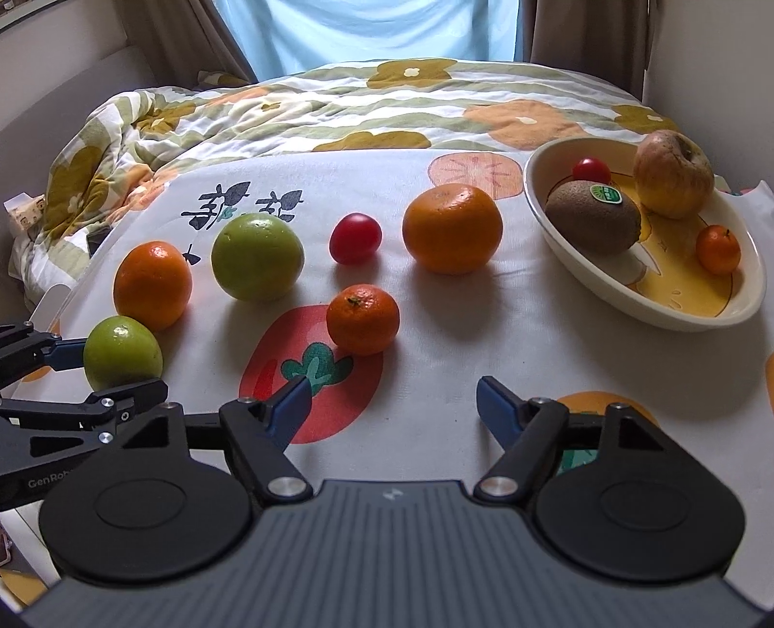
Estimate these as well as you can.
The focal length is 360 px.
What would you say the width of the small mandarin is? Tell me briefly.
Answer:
I'd put it at 36 millimetres.
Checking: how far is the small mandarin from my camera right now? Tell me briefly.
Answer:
Depth: 170 millimetres.
